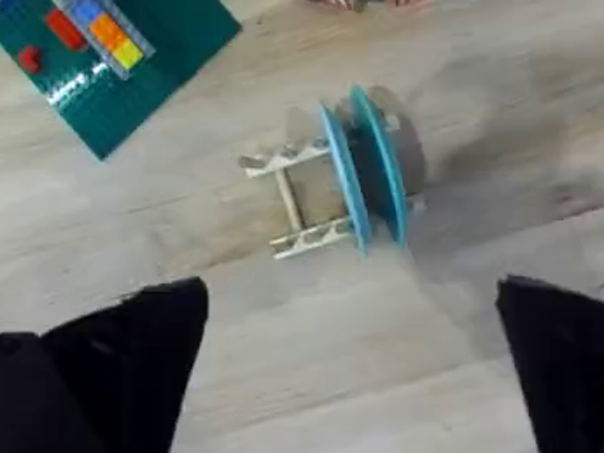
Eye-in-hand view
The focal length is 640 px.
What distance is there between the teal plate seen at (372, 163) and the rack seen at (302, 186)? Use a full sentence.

The rack seen at (302, 186) lies at a distance from the teal plate seen at (372, 163) of about 0.104 m.

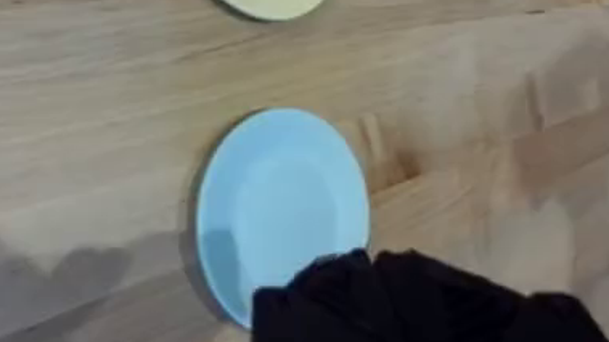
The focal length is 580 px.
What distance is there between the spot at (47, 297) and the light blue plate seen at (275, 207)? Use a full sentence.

The light blue plate seen at (275, 207) lies at a distance from the spot at (47, 297) of about 0.121 m.

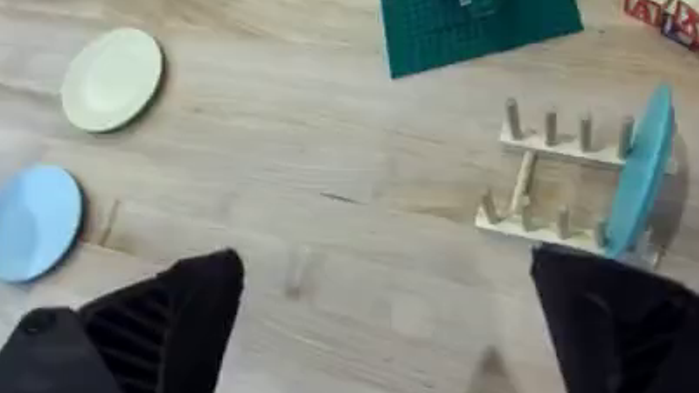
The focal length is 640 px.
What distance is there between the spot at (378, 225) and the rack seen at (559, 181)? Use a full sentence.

The rack seen at (559, 181) lies at a distance from the spot at (378, 225) of about 0.142 m.

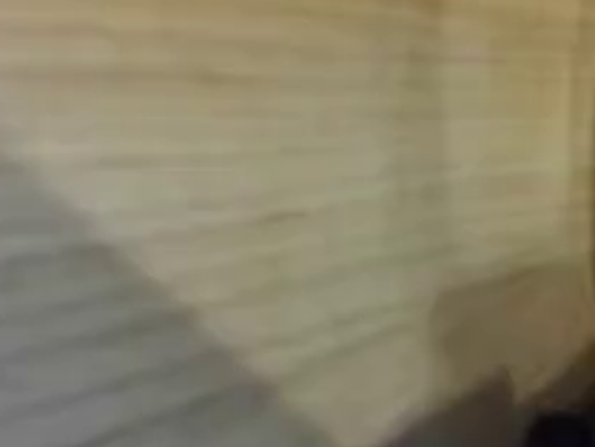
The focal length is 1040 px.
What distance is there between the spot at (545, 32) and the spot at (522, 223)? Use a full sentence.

The spot at (522, 223) lies at a distance from the spot at (545, 32) of about 0.030 m.

